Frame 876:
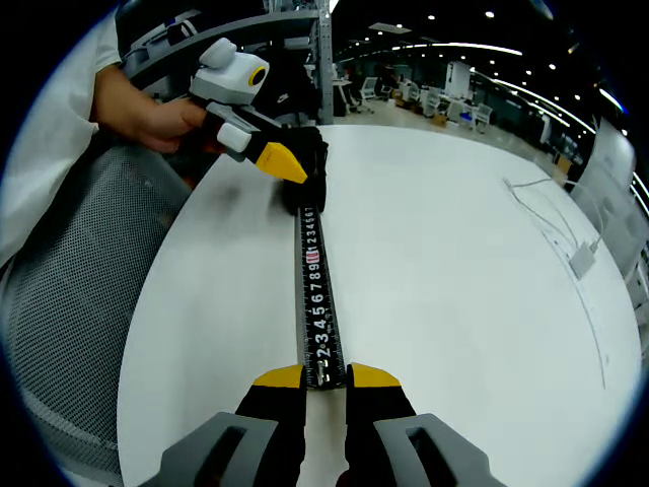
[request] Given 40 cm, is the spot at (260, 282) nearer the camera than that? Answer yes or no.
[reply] yes
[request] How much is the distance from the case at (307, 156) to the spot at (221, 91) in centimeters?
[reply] 12.7
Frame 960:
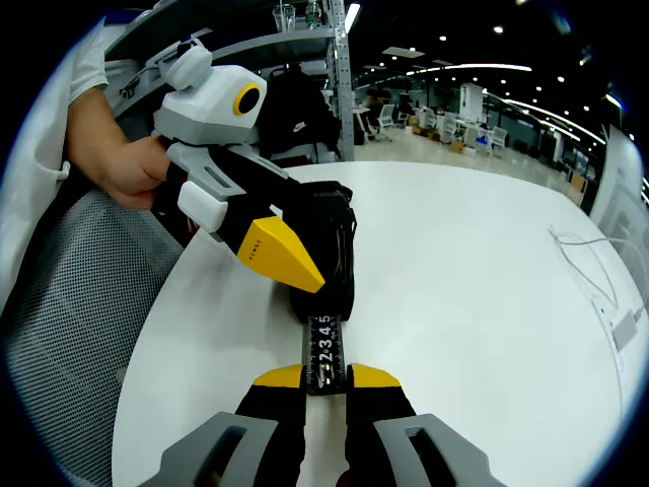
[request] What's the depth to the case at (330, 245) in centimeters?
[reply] 12.6
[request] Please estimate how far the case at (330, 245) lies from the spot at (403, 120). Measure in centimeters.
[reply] 465.3
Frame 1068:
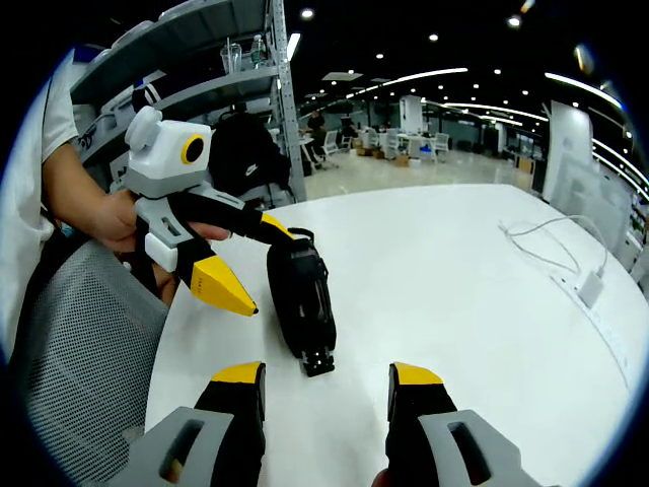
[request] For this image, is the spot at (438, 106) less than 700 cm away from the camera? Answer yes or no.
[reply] yes
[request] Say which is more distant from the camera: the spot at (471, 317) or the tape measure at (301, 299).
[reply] spot at (471, 317)
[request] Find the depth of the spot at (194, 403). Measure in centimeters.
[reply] 13.2
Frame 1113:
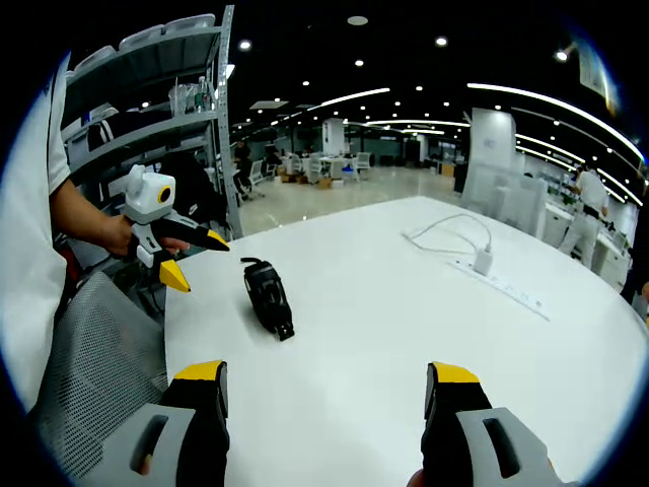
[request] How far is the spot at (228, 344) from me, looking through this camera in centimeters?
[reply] 26.2
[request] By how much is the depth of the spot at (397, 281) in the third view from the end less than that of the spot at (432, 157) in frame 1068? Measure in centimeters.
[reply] 321.7
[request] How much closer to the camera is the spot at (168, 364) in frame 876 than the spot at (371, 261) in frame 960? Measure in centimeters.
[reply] 8.1
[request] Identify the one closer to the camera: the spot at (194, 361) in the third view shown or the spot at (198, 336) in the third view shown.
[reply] spot at (194, 361) in the third view shown
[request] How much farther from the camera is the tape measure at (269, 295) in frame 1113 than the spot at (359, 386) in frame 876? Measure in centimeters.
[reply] 19.2
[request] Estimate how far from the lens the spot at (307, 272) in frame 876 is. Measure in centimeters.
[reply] 16.0
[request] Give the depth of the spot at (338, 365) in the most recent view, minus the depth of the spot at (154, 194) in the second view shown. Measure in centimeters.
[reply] 8.9
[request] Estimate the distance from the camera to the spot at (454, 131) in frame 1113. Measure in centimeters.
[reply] 394.8
